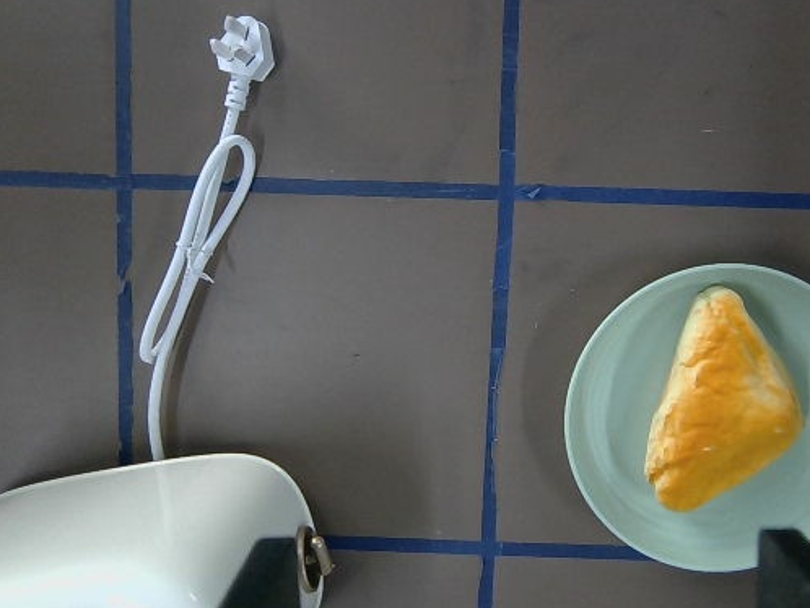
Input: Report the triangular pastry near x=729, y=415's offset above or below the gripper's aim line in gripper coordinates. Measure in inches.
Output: down 2 inches
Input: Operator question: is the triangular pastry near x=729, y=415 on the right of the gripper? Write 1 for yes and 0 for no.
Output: 1
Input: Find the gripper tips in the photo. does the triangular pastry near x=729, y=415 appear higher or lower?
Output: higher
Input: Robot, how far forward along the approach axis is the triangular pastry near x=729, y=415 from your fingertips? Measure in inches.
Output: 11 inches
